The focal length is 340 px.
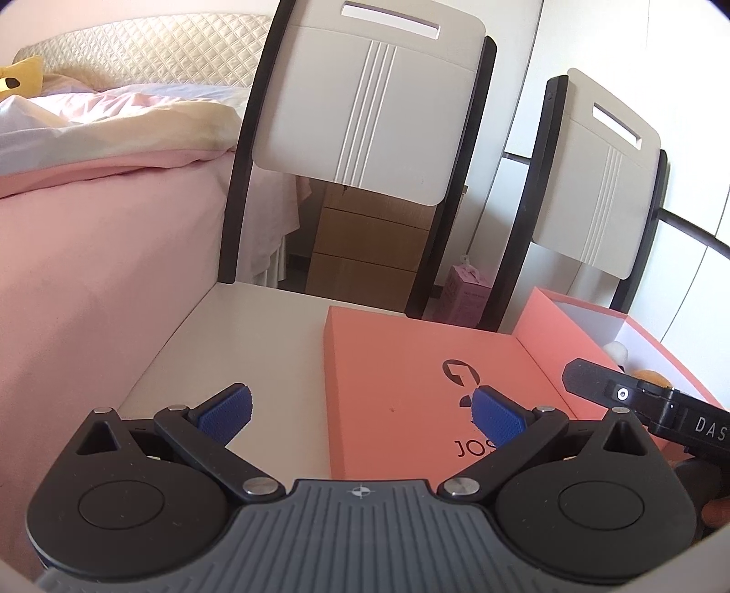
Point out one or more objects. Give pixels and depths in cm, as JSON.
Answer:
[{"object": "white desk", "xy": [256, 346], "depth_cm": 39.1}, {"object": "salmon box lid", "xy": [424, 392], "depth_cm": 33.9}]

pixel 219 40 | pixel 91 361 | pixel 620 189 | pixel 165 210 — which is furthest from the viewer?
pixel 219 40

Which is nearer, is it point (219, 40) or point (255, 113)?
point (255, 113)

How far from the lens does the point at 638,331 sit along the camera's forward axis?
52.3 cm

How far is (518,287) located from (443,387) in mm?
837

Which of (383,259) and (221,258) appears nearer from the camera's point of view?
(221,258)

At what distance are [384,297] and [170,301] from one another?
2.691 ft

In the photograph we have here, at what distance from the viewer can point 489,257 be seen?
4.285ft

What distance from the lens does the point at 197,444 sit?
0.237 feet

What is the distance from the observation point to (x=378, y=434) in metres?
0.275

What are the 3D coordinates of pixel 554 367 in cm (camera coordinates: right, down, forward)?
(27.2, 8.8, 42.0)

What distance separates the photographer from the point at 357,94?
421 mm

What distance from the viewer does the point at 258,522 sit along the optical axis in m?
0.048

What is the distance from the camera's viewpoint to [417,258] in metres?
1.049

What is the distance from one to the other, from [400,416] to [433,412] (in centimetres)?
3.8

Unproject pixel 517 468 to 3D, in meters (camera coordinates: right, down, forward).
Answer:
(0.035, 0.036, 0.064)

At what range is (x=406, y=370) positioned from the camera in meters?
0.366

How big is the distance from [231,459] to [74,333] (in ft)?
0.643
